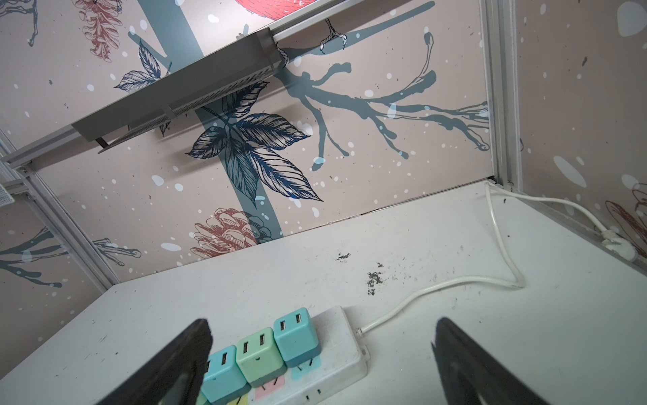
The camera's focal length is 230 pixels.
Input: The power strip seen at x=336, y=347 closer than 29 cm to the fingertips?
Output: Yes
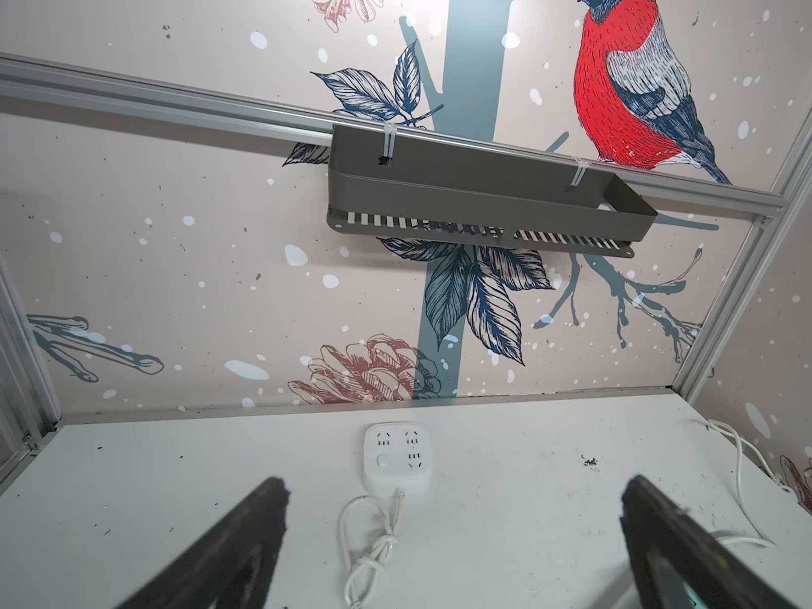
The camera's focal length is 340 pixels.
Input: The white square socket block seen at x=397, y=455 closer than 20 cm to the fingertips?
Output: No
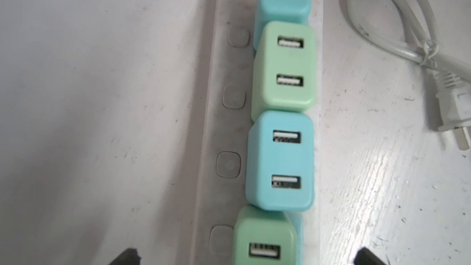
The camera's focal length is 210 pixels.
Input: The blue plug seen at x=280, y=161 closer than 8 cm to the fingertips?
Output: Yes
